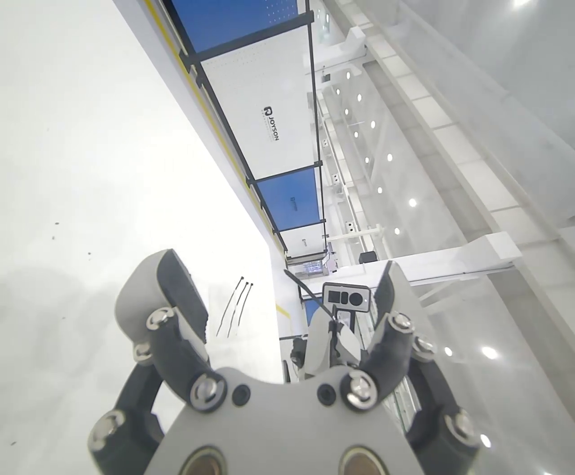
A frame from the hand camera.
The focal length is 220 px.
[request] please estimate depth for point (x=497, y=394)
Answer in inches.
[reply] 98.2 inches.
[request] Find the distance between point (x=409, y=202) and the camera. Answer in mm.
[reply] 3996 millimeters.
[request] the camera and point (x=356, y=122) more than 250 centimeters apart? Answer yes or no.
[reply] Yes.
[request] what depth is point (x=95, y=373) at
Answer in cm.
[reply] 14.8 centimeters.
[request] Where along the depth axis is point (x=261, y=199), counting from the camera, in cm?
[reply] 260.9 centimeters.
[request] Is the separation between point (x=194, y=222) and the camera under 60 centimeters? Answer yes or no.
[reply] Yes.
